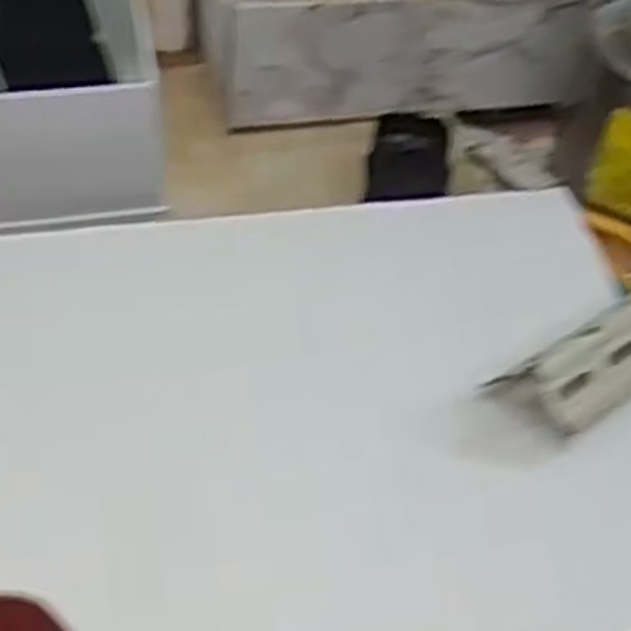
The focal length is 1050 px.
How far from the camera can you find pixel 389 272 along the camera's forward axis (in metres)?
0.55

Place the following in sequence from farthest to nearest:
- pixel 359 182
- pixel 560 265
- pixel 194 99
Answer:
pixel 194 99 → pixel 359 182 → pixel 560 265

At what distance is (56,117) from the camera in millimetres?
628

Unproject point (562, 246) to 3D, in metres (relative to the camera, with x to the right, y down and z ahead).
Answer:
(0.128, -0.035, 0.558)

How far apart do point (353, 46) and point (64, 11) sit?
0.610ft

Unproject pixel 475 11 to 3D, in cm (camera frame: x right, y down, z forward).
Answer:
(10.2, -19.4, 70.2)

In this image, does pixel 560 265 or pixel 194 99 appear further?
pixel 194 99

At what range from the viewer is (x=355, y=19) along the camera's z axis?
68.8 centimetres

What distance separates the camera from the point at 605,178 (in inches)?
27.99

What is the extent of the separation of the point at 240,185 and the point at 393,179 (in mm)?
110

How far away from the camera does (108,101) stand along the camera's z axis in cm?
62.4

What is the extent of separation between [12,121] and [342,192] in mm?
205

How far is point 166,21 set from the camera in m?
0.76

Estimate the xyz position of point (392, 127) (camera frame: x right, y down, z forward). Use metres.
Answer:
(0.051, -0.125, 0.724)

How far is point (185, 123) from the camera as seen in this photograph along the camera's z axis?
755 mm

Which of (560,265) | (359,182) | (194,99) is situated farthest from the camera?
(194,99)

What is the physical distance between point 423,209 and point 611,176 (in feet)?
0.67

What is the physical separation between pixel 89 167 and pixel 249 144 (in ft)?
0.47

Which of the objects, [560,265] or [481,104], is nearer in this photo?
[560,265]

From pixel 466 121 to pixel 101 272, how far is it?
11.95 inches

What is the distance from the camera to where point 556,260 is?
551mm

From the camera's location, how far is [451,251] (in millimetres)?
548
